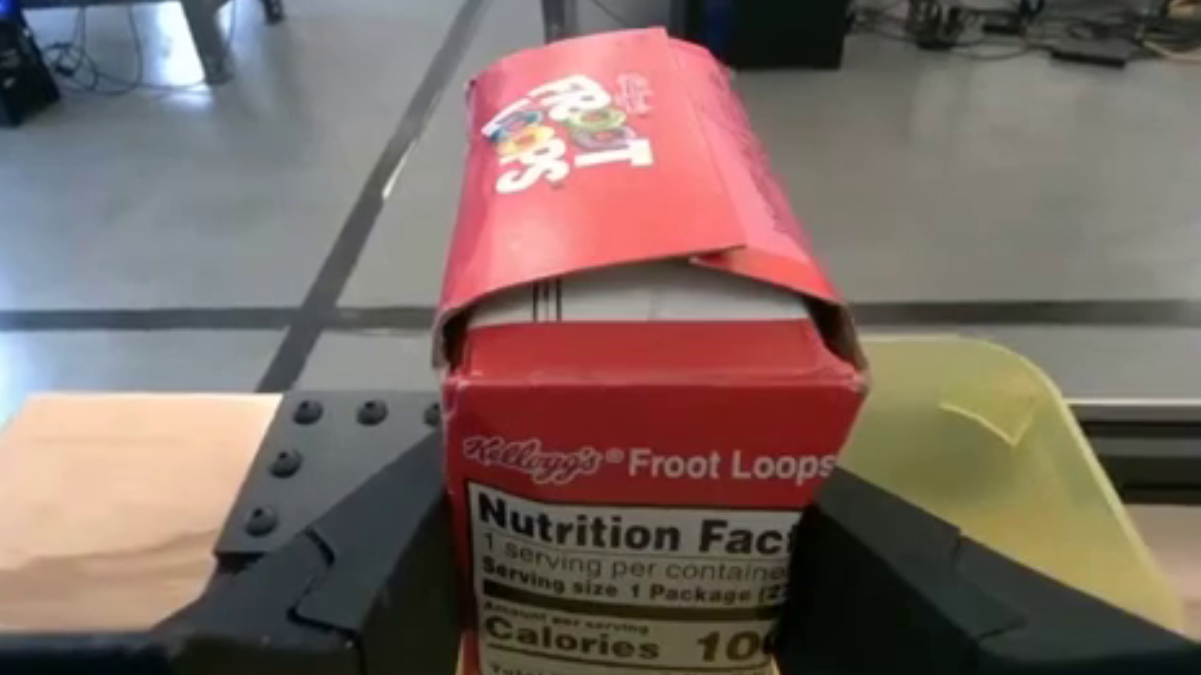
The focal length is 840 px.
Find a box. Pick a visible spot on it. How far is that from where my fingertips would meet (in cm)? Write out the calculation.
Where the fingertips would meet: pixel (608, 462), depth ≈ 11.0 cm
Box: pixel (653, 358), depth ≈ 7.1 cm
Forward = object depth − fingertip depth = 7.1 − 11.0 = -3.9 cm
Right of the fingertips ≈ 0.0 cm
Down from the fingertips ≈ -1.6 cm
Distance = √(forward² + right² + down²) = √((-3.9)² + 0.0² + (-1.6)²) = 4.2 cm
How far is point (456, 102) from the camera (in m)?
2.47
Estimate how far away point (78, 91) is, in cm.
285.1
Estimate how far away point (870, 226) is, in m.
1.82
